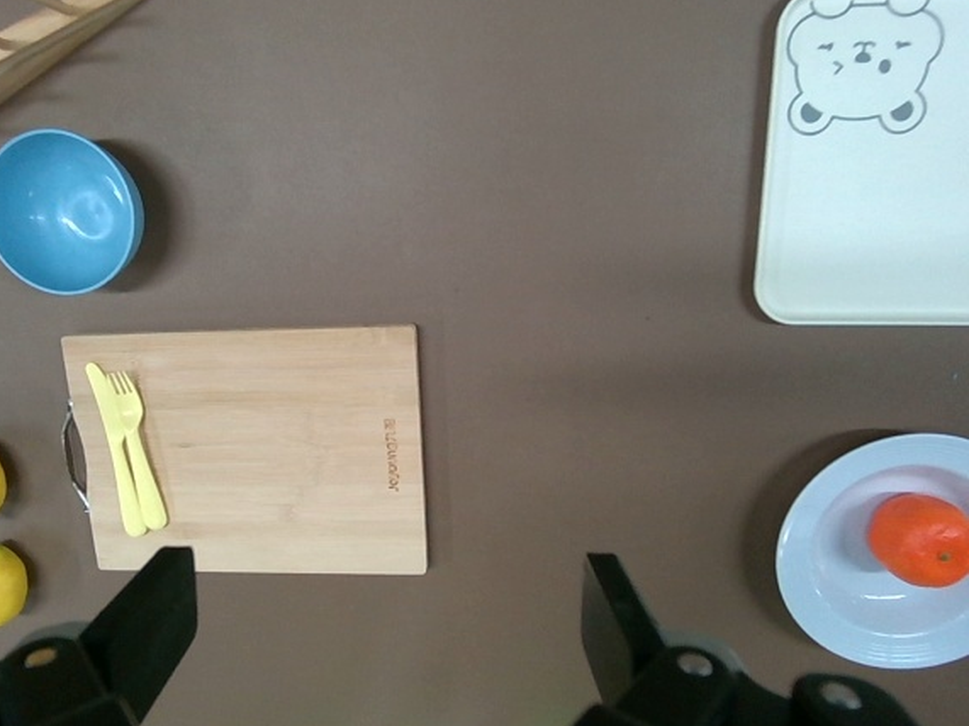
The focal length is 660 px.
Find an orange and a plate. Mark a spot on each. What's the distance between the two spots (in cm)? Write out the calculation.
Orange: at (918, 533), depth ≈ 53.8 cm
Plate: at (864, 185), depth ≈ 53.1 cm
Difference in the image plane ≈ 29.0 cm
Depth difference = 53.8 - 53.1 = 0.7 cm
Straight-line distance = √(difference in the image plane² + depth difference²) = √(29.0² + 0.7²) = 29.0 cm
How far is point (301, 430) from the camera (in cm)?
60.2
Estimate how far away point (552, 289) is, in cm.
57.1
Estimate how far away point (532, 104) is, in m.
0.542
